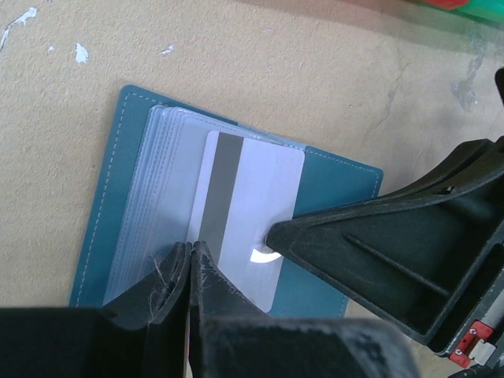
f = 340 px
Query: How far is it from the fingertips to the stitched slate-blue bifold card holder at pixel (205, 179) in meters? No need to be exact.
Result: 0.03 meters
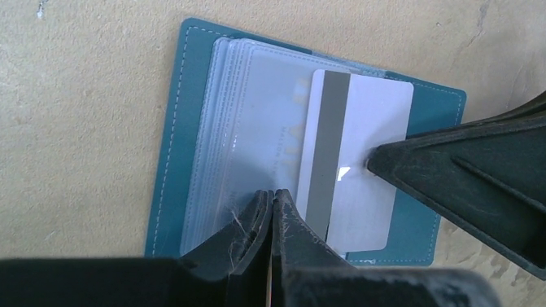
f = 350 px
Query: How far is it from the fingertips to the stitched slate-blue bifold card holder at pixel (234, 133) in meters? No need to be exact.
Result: 0.03 meters
